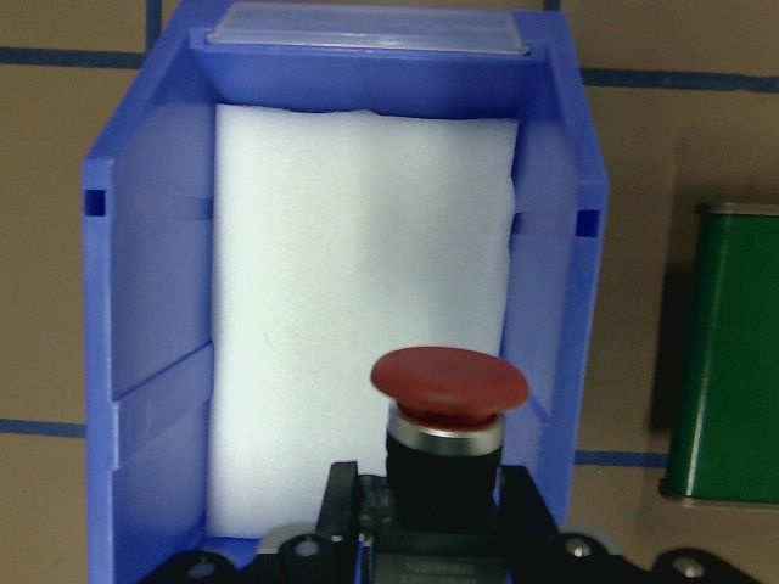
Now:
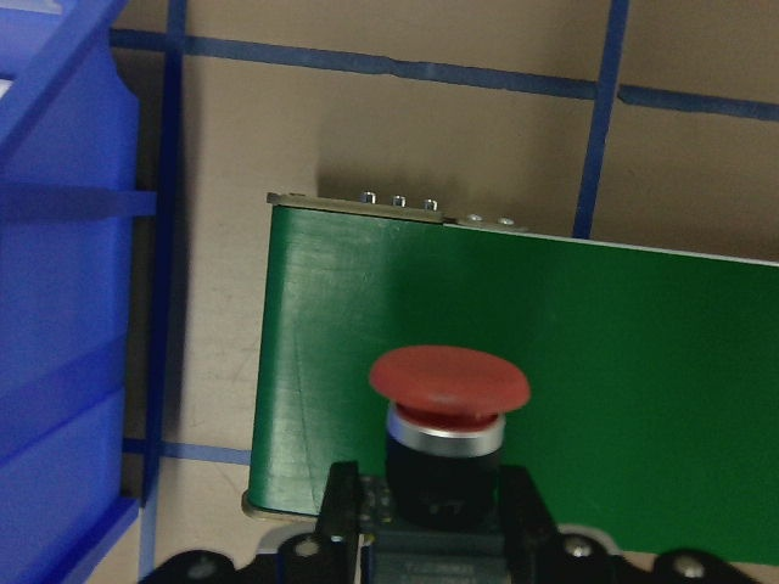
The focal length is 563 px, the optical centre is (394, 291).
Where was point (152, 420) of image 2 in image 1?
hidden
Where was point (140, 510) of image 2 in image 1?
hidden
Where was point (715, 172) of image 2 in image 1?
out of view
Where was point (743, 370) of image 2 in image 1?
out of view
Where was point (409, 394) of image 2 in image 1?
moved
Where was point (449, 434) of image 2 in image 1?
moved
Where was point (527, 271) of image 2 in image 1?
out of view
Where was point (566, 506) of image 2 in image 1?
out of view
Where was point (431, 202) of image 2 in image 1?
out of view
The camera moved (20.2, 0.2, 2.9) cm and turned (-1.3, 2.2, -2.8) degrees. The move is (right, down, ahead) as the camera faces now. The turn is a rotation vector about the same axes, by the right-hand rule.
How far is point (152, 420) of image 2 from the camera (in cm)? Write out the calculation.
Same point in image 1: hidden, so can't triangulate
Estimated depth ≈ 34.6 cm
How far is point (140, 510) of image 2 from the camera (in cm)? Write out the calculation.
Same point in image 1: hidden, so can't triangulate
Estimated depth ≈ 35.7 cm
